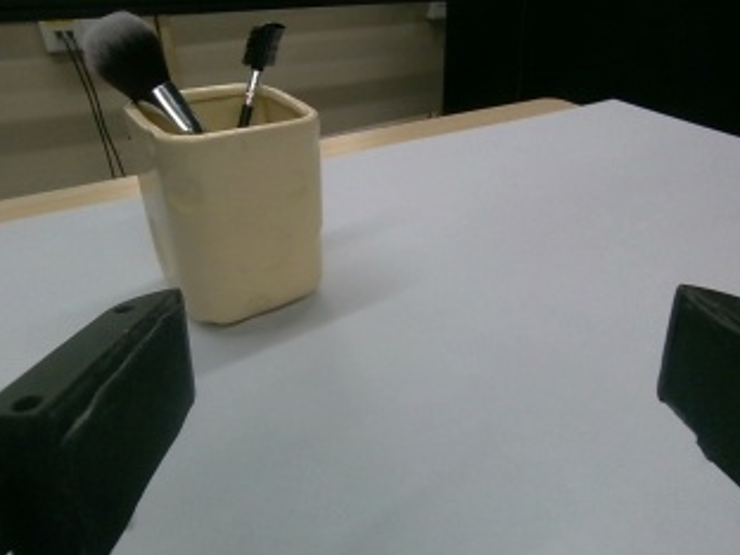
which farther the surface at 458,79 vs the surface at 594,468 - the surface at 458,79
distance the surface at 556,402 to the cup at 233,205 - 18.1 cm
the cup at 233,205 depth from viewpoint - 24.4 cm
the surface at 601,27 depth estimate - 124.4 cm
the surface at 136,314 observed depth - 8.1 cm
